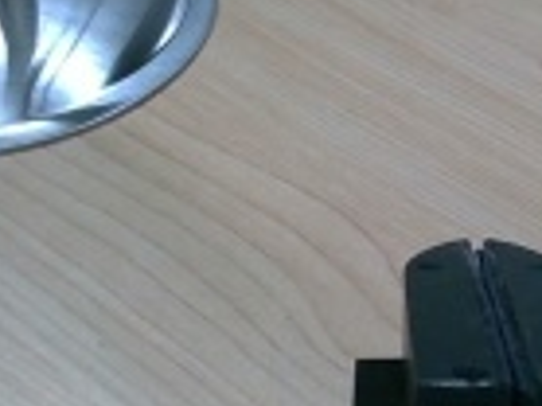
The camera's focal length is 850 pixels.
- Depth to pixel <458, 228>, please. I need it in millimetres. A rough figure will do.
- 241 mm
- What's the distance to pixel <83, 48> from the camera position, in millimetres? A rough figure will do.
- 297 mm
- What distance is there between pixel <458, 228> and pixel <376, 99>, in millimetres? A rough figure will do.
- 60 mm
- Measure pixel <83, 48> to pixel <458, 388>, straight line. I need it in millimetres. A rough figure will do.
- 244 mm
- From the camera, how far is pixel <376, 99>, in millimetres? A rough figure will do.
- 281 mm
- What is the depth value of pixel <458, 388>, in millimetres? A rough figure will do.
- 76 mm
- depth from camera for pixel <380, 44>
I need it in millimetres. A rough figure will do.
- 299 mm
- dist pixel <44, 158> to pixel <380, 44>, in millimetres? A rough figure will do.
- 117 mm
